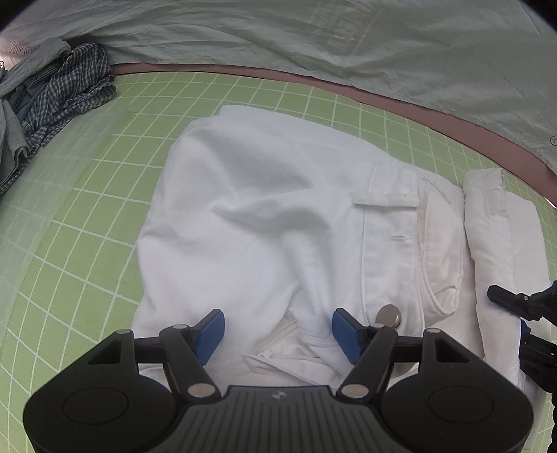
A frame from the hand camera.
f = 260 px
From the viewpoint of this photo, the surface at <217, 288> is 15.6 cm away.
Relative to the camera, the surface at <409, 256> sits at a depth of 14.4 cm.
As the crow flies, the surface at <116, 120> to the surface at <168, 303> is 31.5 cm.
The surface at <344, 233> appears at a camera distance of 15.2 cm.
